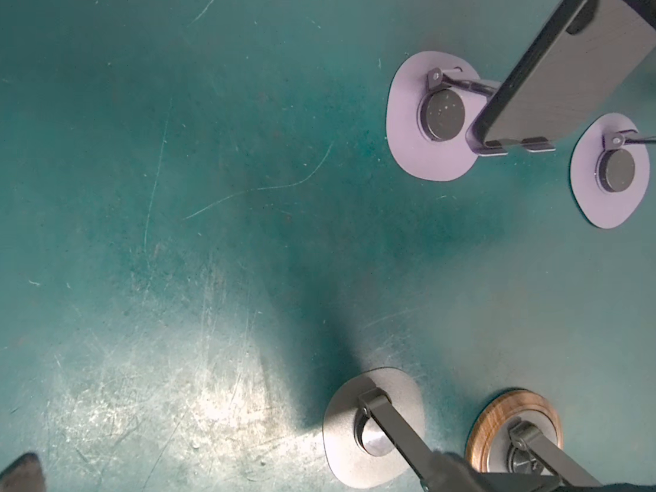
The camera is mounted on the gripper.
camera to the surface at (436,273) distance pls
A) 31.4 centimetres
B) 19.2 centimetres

A

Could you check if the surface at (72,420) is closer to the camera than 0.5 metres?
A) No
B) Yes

B

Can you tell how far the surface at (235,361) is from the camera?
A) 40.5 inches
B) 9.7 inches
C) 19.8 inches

B

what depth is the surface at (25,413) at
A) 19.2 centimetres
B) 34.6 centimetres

A

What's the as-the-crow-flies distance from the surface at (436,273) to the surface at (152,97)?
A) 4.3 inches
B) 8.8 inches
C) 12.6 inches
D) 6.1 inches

B

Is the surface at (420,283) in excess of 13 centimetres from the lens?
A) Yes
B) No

A

